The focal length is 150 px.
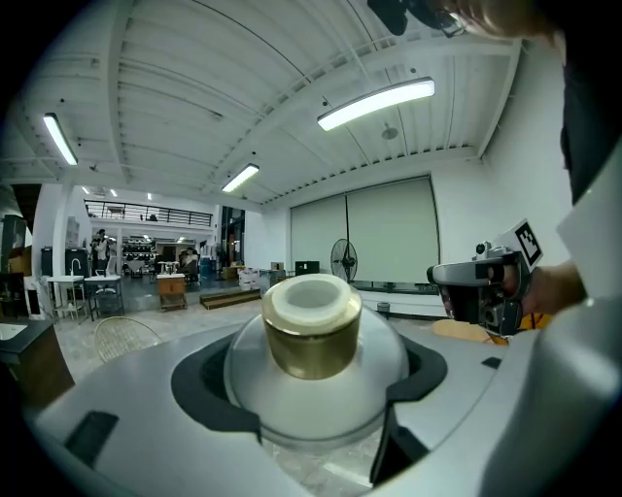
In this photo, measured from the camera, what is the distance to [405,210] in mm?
2489

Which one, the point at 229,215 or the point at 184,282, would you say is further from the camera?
the point at 229,215

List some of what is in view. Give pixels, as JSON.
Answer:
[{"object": "container", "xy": [313, 360]}]

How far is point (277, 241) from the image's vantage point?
4.290 meters

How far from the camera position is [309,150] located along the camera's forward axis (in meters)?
2.199

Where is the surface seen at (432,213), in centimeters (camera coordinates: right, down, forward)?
(215.4, -66.1, 219.2)

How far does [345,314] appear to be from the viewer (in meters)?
0.073

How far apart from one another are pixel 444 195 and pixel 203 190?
520.9 centimetres

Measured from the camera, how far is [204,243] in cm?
715.1

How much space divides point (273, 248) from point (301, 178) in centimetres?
223.3

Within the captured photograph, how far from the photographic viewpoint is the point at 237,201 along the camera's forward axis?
4.005 metres

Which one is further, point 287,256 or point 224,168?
point 287,256

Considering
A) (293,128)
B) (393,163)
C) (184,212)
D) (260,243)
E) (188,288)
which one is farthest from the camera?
(184,212)

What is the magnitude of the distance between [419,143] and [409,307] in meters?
2.787

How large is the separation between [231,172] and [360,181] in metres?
2.651

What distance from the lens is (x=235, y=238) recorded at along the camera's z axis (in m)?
6.643

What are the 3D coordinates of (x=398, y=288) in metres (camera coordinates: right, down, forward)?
(1.697, 0.783, 2.640)

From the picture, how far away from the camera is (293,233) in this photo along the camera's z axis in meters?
4.147
